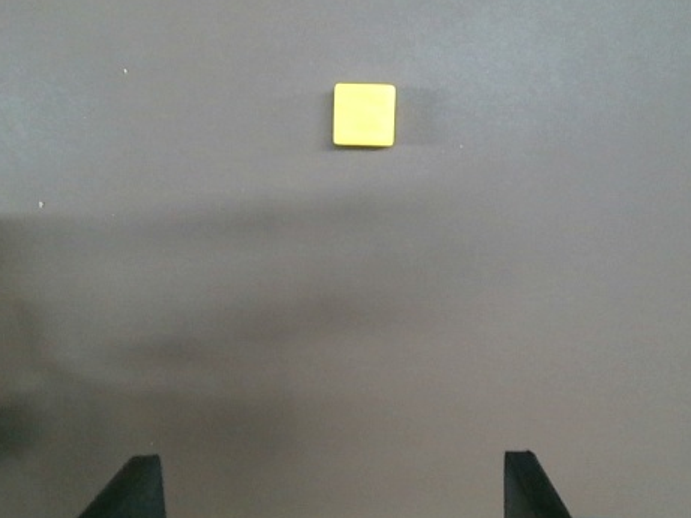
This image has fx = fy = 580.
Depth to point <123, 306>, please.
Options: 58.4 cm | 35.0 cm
58.4 cm
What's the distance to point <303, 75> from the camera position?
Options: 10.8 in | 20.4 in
20.4 in
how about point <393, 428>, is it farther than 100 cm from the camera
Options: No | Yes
No
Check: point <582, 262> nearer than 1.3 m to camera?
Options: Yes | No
Yes
